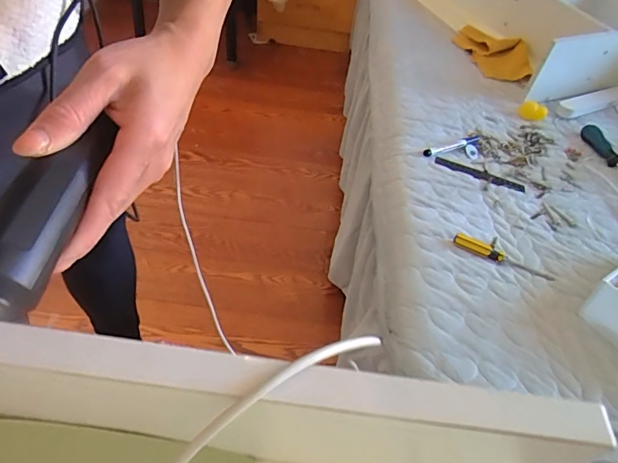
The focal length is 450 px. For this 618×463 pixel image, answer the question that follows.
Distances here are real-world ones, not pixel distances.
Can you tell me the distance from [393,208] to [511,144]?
0.346m

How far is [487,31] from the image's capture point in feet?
3.810

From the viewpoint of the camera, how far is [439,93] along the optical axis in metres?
0.980

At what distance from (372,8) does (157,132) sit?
122.5 centimetres

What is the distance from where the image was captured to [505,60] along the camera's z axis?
107.7 cm

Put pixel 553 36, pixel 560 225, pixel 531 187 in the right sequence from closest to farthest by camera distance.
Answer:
pixel 560 225
pixel 531 187
pixel 553 36

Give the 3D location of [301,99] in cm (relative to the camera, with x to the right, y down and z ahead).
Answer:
(-2.8, -48.1, 163.0)

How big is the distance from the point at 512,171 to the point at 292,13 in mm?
1255

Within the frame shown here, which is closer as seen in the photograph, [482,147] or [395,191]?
[395,191]

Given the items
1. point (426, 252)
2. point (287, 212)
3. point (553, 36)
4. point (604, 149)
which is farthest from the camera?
point (287, 212)

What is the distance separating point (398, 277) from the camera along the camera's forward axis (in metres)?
0.601

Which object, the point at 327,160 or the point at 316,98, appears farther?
the point at 316,98

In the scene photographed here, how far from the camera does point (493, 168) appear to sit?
80.0cm

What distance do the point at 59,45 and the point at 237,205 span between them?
88.0 cm

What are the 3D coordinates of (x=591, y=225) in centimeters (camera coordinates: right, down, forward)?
(45.3, -0.9, 71.7)

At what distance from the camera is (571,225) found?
2.315 feet

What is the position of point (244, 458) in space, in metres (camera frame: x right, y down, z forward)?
(-0.023, 0.081, 0.159)

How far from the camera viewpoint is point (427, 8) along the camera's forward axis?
1.273 metres

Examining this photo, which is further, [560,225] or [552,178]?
[552,178]

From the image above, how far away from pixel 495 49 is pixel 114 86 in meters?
1.107

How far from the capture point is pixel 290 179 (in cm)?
135.7

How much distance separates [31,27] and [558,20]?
3.532ft

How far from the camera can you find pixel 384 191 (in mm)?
731
